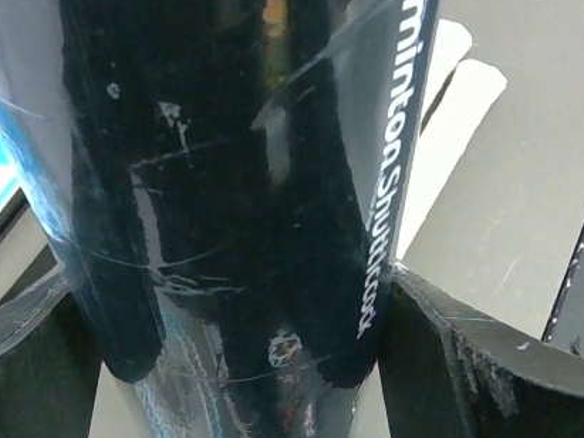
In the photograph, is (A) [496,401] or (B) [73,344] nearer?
(A) [496,401]

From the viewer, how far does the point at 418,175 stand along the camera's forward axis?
33.8 cm

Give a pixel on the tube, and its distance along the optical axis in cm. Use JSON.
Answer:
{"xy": [229, 137], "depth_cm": 7.1}

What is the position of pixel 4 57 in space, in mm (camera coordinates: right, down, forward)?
(-35, -20, 64)

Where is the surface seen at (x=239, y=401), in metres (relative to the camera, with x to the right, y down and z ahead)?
(-0.010, 0.036, 0.110)

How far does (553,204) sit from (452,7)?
0.518 feet

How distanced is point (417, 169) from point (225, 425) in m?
0.25

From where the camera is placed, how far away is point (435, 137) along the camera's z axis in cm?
34.4

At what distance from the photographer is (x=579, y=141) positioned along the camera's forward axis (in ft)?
1.15

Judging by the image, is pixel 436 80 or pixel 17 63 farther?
pixel 436 80

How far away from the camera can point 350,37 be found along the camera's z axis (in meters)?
0.07

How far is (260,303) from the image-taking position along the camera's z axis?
92 mm

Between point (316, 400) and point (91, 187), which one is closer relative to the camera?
point (91, 187)

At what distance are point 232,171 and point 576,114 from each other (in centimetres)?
34.3

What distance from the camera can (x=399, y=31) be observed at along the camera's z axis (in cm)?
7.3

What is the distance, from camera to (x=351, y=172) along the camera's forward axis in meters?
0.08

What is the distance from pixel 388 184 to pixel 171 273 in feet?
0.12

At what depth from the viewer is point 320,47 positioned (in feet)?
0.22
